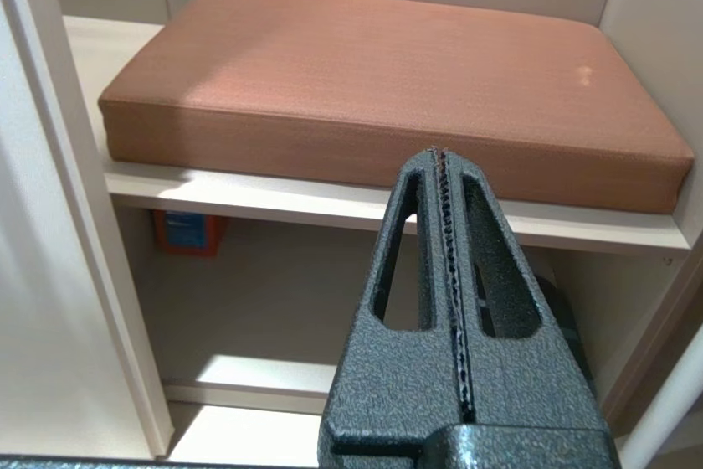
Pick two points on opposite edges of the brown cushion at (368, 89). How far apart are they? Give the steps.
Real size ≈ 66.0 cm
Opposite edges: (126, 66), (667, 119)
Apparent size = √((667 - 126)² + (119 - 66)²) = 544 px
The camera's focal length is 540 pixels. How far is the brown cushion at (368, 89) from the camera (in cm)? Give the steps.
Depth = focal length × real size / apparent size = 540 × 66.0 / 544 = 65.5 cm
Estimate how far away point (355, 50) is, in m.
0.728
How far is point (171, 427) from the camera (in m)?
0.786
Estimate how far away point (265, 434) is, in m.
0.810
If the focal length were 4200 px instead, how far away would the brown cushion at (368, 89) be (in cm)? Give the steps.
Depth = focal length × real size / apparent size = 4200 × 66.0 / 544 = 509.6 cm
